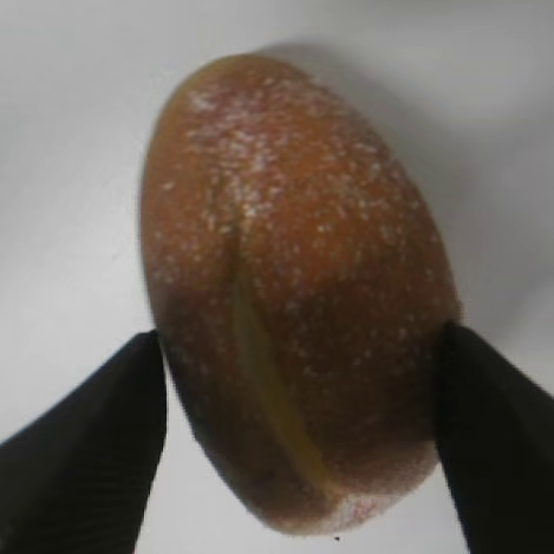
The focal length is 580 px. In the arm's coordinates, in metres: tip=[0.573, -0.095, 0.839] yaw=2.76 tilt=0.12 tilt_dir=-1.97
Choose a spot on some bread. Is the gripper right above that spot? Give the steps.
Bread: at (297, 281)
Going straight down, the gripper lands at: (298, 370)
Error right in the picture ≈ 0.000 m
Error up in the picture ≈ 0.024 m
Picture right, in the arm's axes = (cos(yaw), sin(yaw)) = (cos(2.76), sin(2.76)) = (-0.928, 0.372)
Picture up, in the arm's axes = (-sin(yaw), cos(yaw)) = (-0.372, -0.928)
Move = error right × picture right + error up × picture up = 0.000 × (-0.928, 0.372) + 0.024 × (-0.372, -0.928) = (-0.009, -0.022) m
Target = tip + move = (0.573, -0.095) + (-0.009, -0.022) = (0.564, -0.117) m
Length of the move = √((-0.009)² + (-0.022)²) = 0.024 m
Lined up (within 0.02 m)? 0.024 ≥ 0.02, so no
